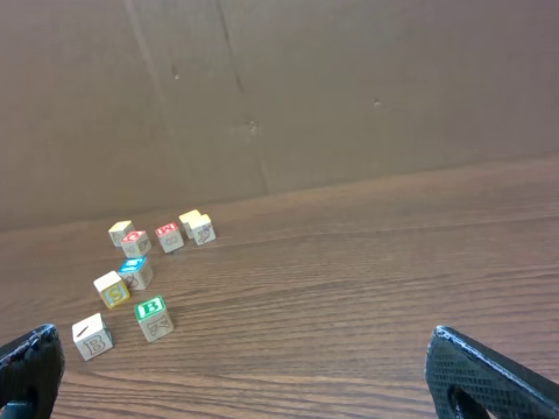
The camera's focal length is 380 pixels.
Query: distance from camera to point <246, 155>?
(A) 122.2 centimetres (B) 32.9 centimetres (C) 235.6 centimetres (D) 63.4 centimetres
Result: (D) 63.4 centimetres
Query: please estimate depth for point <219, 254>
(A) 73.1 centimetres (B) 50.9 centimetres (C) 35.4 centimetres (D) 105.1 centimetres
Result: (B) 50.9 centimetres
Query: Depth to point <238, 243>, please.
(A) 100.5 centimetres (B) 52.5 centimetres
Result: (B) 52.5 centimetres
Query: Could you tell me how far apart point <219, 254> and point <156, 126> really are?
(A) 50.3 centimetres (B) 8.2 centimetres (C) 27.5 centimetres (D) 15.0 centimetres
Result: (C) 27.5 centimetres
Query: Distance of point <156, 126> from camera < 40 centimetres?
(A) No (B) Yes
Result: (A) No
